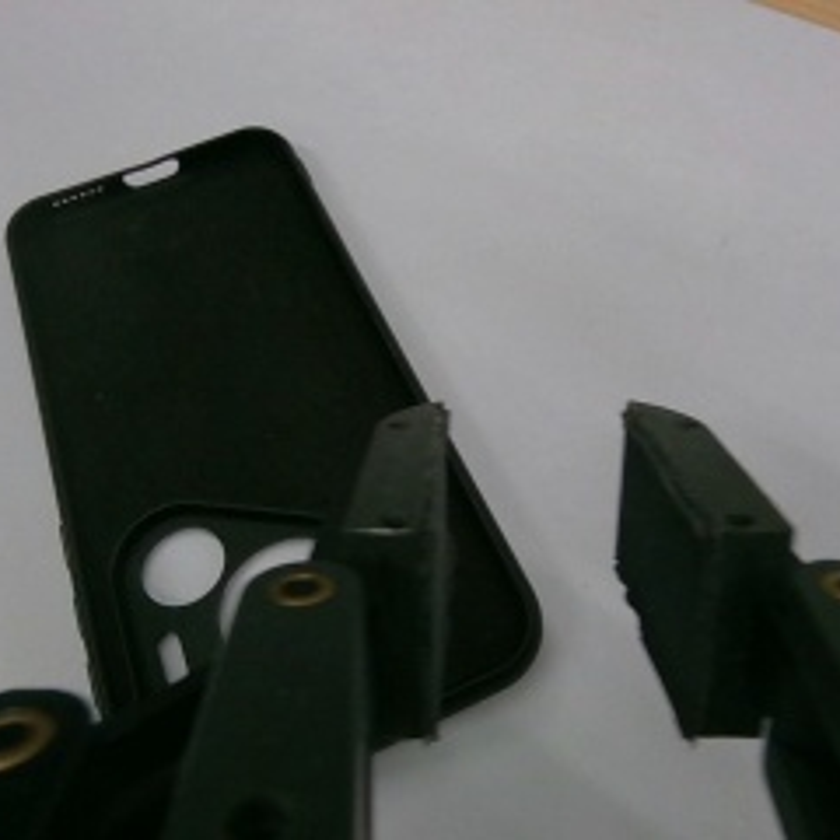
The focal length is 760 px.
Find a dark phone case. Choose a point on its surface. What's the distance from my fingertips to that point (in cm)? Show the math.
Where the fingertips would meet: at (530, 464), depth ≈ 11.2 cm
Dark phone case: at (222, 372), depth ≈ 18.1 cm
Ahead = object depth - fingertip depth = 18.1 - 11.2 = 6.9 cm
Right of the fingertips ≈ -6.8 cm
Down from the fingertips ≈ -1.8 cm
Straight-line distance = √(ahead² + right² + down²) = √(6.9² + (-6.8)² + (-1.8)²) = 9.9 cm
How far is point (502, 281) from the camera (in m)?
0.191
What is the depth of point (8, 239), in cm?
20.1
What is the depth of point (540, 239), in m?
0.198
